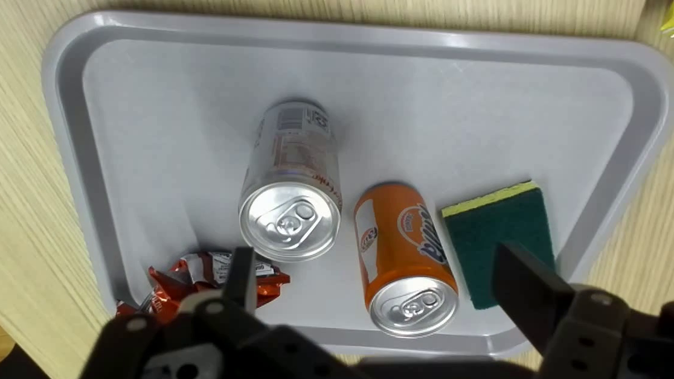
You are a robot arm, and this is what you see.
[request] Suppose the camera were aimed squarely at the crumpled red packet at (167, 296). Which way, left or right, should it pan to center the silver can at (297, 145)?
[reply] right
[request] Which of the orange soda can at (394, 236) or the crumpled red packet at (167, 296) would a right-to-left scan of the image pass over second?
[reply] the crumpled red packet
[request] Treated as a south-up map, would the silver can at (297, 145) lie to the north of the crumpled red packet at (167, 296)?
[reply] no
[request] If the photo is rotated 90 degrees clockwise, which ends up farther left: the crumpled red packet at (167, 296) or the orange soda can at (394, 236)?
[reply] the crumpled red packet
